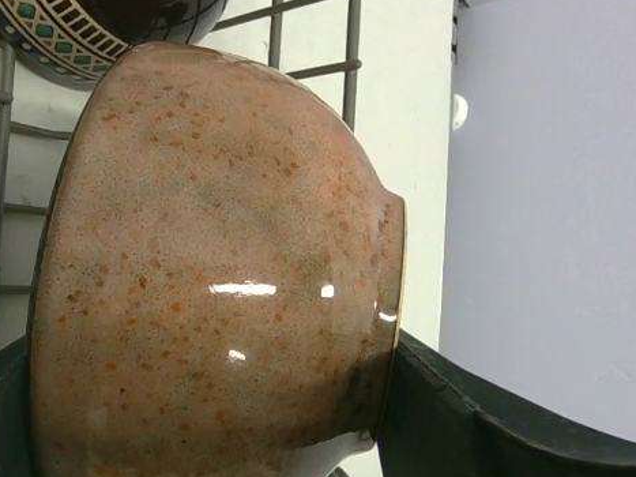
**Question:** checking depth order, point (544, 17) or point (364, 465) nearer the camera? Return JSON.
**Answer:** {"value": "point (364, 465)"}

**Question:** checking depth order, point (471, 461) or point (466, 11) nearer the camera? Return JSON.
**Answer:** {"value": "point (471, 461)"}

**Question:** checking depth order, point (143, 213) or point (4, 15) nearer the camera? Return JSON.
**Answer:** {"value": "point (143, 213)"}

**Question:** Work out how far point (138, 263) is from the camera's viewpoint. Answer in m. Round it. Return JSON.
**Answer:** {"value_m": 0.09}

